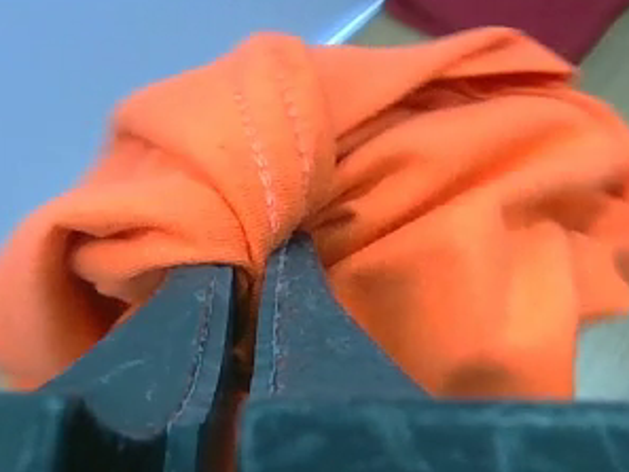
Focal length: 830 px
- How far is pixel (600,386) from me, looking through this camera?
- About 67.9 centimeters.
- Work out how far pixel (225,113) is from the camera's viewpoint.
- About 13.2 centimeters.
- Of pixel (73,168) and pixel (64,331), which is a longer way from the camera?
- Pixel (73,168).
- camera to pixel (272,172) distance pls
- About 12.7 centimeters.
- Guess how far pixel (369,193) is from the lens.
- About 14.8 centimeters.
- How far is pixel (47,13) from me, looking through this camera?
- About 60.9 centimeters.
